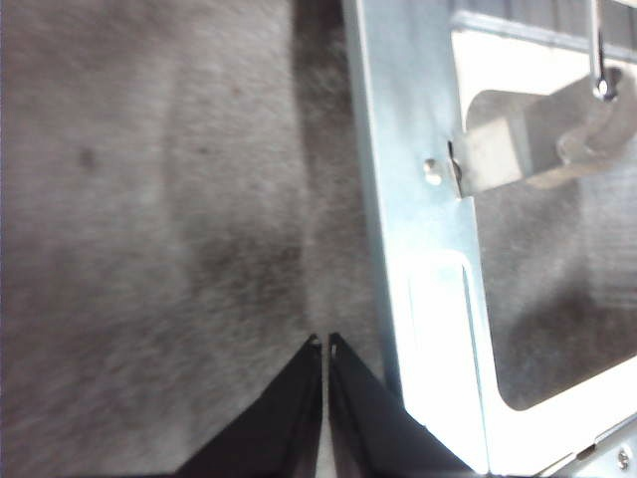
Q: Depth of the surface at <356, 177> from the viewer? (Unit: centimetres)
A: 14.8 centimetres.
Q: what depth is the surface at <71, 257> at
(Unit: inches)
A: 4.1 inches.
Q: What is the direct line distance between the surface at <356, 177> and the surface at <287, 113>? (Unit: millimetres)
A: 30 millimetres.
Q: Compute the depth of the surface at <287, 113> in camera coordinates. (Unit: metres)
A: 0.136 metres.
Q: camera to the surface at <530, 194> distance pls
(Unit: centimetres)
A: 19.0 centimetres.
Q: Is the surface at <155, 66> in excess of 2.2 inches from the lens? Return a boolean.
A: True
